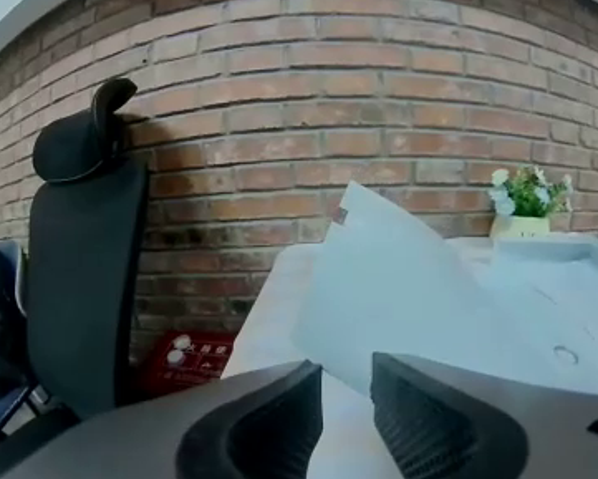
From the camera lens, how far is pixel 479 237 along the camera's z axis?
1.585 feet

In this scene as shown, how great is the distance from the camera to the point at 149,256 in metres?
0.584

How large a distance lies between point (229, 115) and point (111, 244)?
1.067 ft

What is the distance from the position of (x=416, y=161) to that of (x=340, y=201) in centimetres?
17.8

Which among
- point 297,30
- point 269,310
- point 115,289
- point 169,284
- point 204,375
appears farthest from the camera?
point 169,284

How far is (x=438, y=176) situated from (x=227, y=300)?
557 mm

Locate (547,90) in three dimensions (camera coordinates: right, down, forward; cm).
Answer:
(56.6, -36.3, 35.8)

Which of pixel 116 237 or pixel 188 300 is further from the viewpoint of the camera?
pixel 188 300

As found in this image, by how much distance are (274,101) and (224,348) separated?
21.95 inches

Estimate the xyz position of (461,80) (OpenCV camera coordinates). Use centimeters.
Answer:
(32.2, -33.5, 39.5)

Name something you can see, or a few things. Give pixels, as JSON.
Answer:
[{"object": "open folder", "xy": [507, 300]}]

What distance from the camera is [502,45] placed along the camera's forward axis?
0.351 meters

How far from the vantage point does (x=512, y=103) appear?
388 millimetres

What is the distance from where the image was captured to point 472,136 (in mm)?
425

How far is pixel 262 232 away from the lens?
53.7cm

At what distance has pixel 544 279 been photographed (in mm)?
279

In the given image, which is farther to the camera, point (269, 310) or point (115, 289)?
point (269, 310)

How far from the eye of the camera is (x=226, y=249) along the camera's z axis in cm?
55.7
